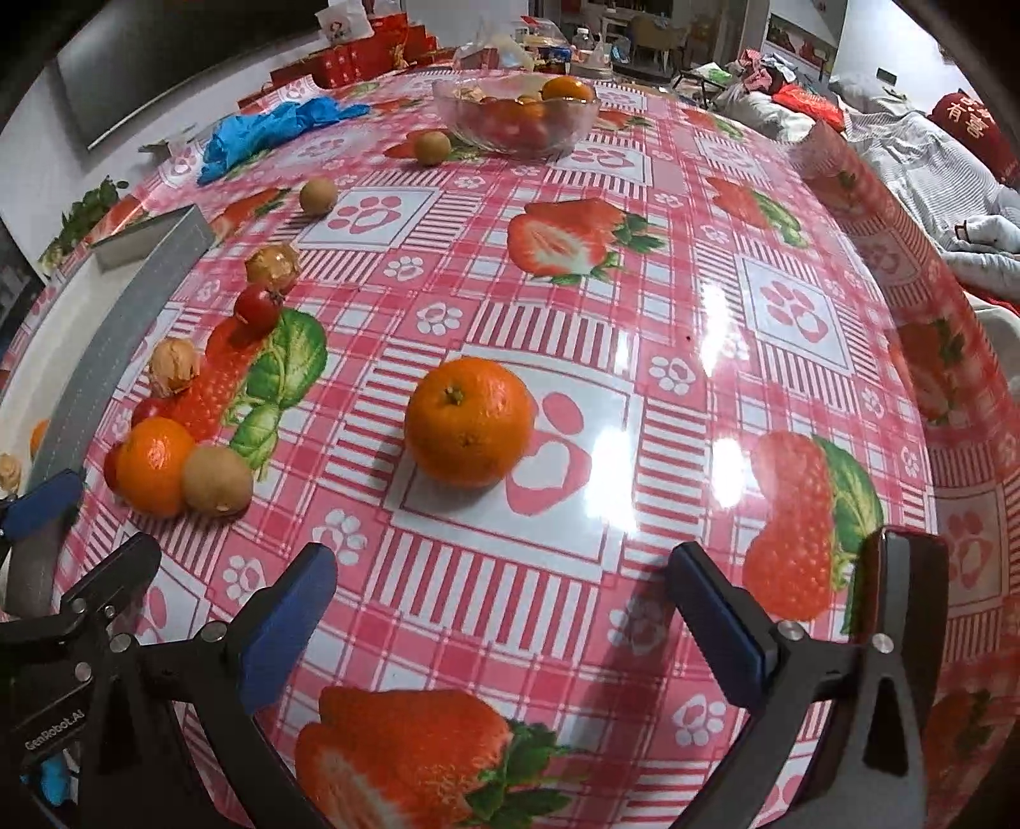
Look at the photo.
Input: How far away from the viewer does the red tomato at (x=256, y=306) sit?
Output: 0.141 m.
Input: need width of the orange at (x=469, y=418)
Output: 0.035 m.
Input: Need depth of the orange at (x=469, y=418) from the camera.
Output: 0.101 m.
